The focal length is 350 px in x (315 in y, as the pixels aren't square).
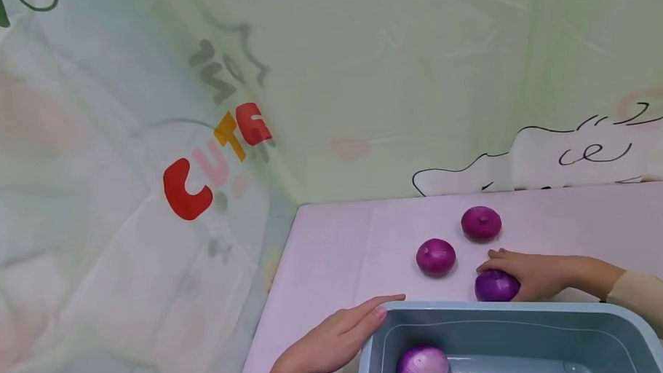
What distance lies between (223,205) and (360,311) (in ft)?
1.048

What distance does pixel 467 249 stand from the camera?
0.673 m

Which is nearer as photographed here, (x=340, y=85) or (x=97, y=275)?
(x=97, y=275)

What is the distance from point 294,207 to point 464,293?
472 mm

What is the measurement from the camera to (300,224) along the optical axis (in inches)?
34.42

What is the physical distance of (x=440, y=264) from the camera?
0.625m

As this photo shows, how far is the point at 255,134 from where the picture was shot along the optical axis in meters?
0.726

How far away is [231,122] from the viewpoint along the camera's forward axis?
0.670m

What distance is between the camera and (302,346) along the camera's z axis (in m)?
0.442

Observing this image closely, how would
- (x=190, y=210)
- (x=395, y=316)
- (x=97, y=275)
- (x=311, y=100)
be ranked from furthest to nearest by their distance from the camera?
(x=311, y=100)
(x=190, y=210)
(x=395, y=316)
(x=97, y=275)

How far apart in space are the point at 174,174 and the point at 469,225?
53.2cm

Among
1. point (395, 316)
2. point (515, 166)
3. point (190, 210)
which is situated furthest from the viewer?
point (515, 166)

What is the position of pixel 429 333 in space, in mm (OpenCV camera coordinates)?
(149, 246, 526)

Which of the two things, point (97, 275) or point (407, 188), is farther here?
point (407, 188)

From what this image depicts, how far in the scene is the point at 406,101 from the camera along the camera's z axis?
0.591 metres

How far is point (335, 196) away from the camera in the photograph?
35.12 inches

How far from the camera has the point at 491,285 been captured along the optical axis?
556 mm

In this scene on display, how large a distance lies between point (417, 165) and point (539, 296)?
0.356 m

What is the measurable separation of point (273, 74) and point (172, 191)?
0.258 m

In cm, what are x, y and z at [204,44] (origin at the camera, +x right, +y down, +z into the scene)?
(-21.1, -26.2, 59.2)

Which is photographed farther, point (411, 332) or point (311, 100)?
point (311, 100)

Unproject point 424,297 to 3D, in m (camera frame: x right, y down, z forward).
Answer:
(0.169, 0.223, 0.630)

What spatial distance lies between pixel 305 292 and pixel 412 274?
0.728 ft
